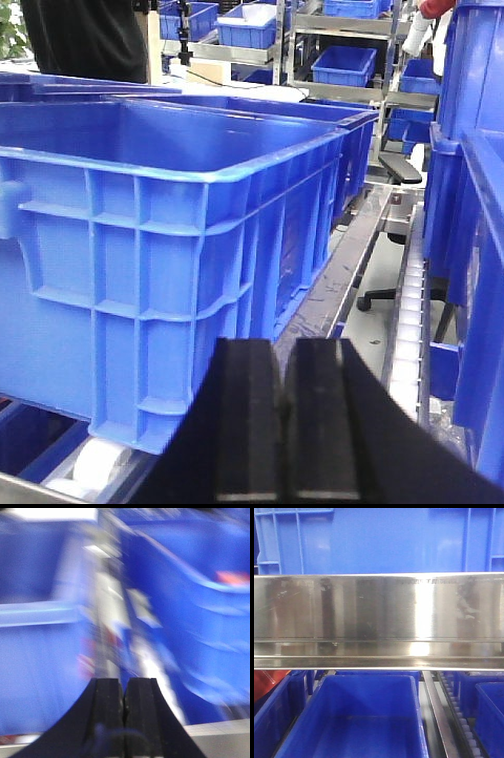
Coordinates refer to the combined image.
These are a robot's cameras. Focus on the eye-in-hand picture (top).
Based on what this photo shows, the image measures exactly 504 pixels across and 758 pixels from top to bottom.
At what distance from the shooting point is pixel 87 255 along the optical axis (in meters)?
0.267

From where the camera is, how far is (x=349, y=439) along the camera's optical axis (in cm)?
8.3

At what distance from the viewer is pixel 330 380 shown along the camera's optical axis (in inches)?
3.79

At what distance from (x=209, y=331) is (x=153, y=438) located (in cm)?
6.6

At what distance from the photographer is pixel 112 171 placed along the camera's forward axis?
9.48 inches

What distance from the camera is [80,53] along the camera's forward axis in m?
1.699

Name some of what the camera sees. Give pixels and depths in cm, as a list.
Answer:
- large blue bin [134,241]: 25.5 cm
- steel lane [361,253]: 59.6 cm

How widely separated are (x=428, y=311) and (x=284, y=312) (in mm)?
177

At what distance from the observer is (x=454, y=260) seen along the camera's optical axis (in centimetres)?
49.0

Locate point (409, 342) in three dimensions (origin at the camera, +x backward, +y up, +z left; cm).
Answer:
(-47.1, -8.3, -14.3)

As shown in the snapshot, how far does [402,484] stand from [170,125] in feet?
2.081

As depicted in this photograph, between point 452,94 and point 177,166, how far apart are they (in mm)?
348

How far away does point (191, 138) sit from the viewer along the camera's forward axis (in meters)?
0.660

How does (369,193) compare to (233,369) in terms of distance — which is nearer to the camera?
(233,369)

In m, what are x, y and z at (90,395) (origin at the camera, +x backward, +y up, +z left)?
(-0.301, -0.080, 0.089)

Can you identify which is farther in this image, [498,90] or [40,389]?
[498,90]

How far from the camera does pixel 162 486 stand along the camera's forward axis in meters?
0.071

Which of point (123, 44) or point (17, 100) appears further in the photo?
point (123, 44)
